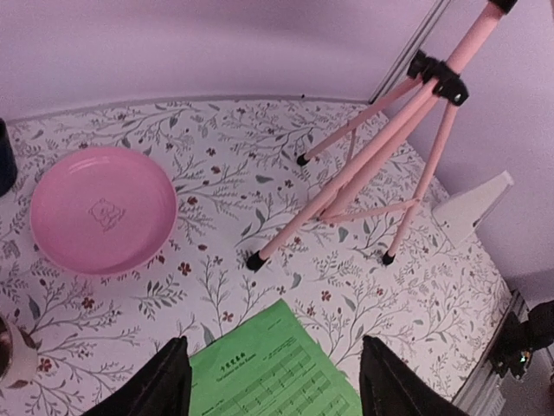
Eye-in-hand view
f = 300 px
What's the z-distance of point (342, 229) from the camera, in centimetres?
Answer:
Approx. 49.1 centimetres
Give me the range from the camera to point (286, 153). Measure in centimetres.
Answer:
Approx. 55.3 centimetres
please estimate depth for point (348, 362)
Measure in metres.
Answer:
Approx. 0.350 metres
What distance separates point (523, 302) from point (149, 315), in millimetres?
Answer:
Approx. 903 millimetres
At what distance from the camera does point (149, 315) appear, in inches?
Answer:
Approx. 11.8 inches
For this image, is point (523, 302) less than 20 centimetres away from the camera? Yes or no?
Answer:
No
